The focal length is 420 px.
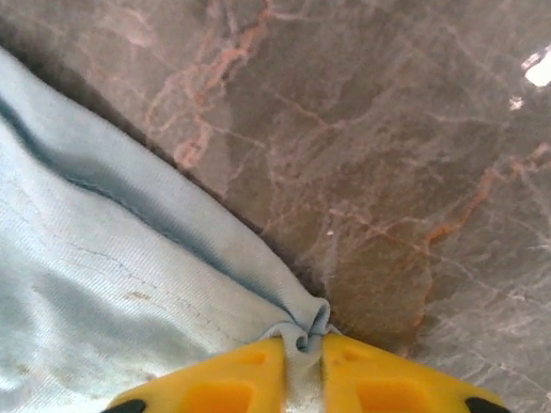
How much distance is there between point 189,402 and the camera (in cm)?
6.8

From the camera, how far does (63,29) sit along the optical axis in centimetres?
6.5

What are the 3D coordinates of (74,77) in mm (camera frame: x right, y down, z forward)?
(-33, -21, 69)

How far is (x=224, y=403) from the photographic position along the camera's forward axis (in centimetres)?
7.4

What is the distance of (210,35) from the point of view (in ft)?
0.203

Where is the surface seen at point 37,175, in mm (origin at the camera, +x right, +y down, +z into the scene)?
(-42, -6, 77)

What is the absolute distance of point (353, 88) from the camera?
0.204 ft

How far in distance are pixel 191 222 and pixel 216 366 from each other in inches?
1.04

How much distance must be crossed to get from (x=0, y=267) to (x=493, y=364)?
106 mm

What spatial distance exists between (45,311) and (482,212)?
91 millimetres

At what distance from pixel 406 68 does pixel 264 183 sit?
0.099 ft

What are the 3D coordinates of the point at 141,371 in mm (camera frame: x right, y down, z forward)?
(-31, 38, 98)

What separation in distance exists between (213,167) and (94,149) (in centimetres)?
2.1

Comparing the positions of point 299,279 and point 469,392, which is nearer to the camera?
point 469,392

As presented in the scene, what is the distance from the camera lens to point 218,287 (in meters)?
0.083

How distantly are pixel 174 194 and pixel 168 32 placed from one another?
28mm

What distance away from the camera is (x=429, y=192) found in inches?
2.73

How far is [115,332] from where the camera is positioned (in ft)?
0.305

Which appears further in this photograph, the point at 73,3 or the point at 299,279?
the point at 299,279

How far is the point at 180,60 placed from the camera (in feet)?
0.212
